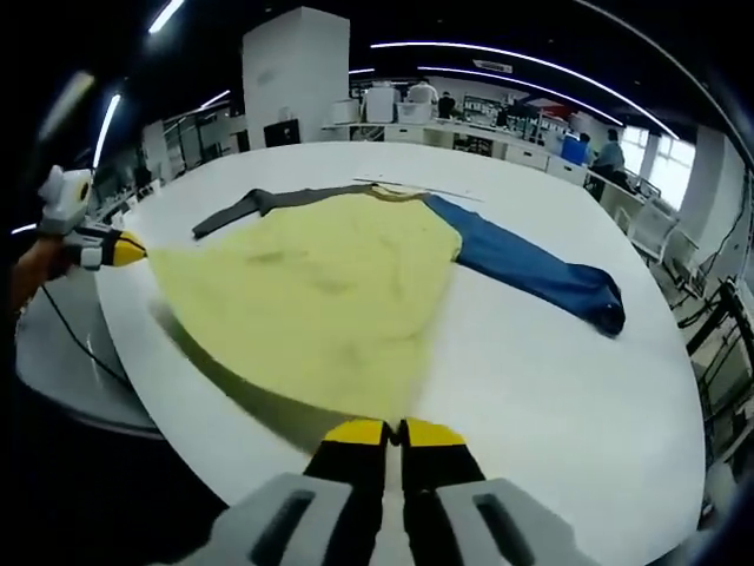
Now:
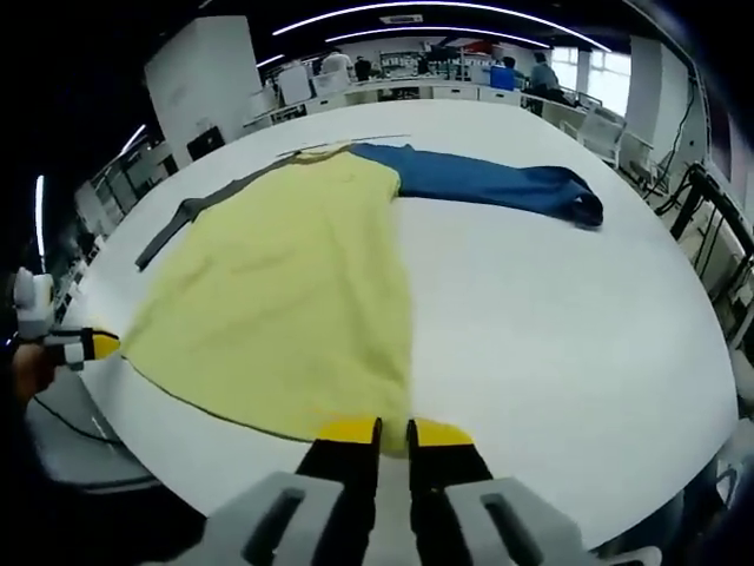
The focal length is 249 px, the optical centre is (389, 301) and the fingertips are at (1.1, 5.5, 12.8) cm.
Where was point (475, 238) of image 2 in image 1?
[509, 322]
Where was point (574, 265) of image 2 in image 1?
[584, 367]
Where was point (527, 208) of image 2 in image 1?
[560, 304]
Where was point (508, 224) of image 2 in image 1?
[540, 316]
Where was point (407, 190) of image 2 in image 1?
[464, 259]
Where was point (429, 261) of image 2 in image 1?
[466, 331]
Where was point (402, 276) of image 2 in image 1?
[436, 338]
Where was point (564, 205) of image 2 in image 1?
[594, 309]
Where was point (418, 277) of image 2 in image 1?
[454, 343]
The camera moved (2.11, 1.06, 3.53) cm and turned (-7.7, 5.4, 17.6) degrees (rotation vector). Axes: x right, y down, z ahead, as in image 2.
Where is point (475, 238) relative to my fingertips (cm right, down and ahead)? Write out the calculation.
Same point in image 1: (509, 322)
Lens distortion: too large to triangulate
Depth ≈ 19.6 cm
Right of the camera ≈ 7.2 cm
Down from the camera ≈ -5.3 cm
From the fingertips = (right, down, depth) − fingertips = (7.2, -5.3, 19.6) − (1.1, 5.5, 12.8) = (6.1, -10.8, 6.8) cm
Would the fingertips close on that exact spot? no
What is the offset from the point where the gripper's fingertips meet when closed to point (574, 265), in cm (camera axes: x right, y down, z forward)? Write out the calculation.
Same point in image 1: (584, 367)
Lens distortion: too large to triangulate
Depth ≈ 16.8 cm
Right of the camera ≈ 15.8 cm
Down from the camera ≈ -3.0 cm
From the fingertips = (right, down, depth) − fingertips = (15.8, -3.0, 16.8) − (1.1, 5.5, 12.8) = (14.7, -8.5, 4.0) cm
Would the fingertips close on that exact spot? no
